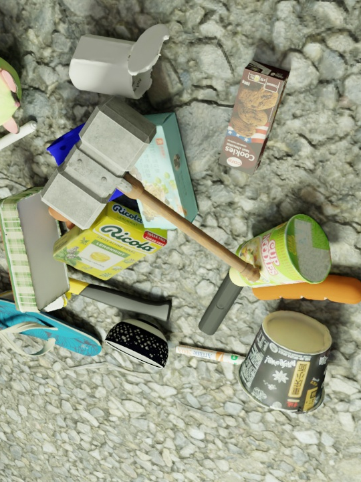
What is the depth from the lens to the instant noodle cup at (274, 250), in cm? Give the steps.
Edges: (235, 251), (330, 251)
Real size across the line of sight: about 13.6 cm
Size in pixels = 330 - 235 = 95 px
Focal length: about 610 px
Distance from the camera = focal length * real size / size in pixels = 610 * 13.6 / 95 = 87.3 cm
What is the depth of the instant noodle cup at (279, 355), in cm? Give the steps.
Edges: (285, 310), (285, 410)
Real size across the line of sight: about 15.6 cm
Size in pixels = 410 - 310 = 100 px
Distance from the camera = focal length * real size / size in pixels = 610 * 15.6 / 100 = 95.2 cm
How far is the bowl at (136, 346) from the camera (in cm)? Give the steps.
Edges: (109, 330), (167, 358)
Real size across the line of sight: about 12.0 cm
Size in pixels = sqrt((167 - 109)^2 + (358 - 330)^2) = 64 px
Distance from the camera = focal length * real size / size in pixels = 610 * 12.0 / 64 = 114.4 cm
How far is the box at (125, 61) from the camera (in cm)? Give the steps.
Edges: (70, 61), (157, 61)
Real size across the line of sight: about 11.5 cm
Size in pixels = 157 - 70 = 87 px
Distance from the camera = focal length * real size / size in pixels = 610 * 11.5 / 87 = 80.6 cm
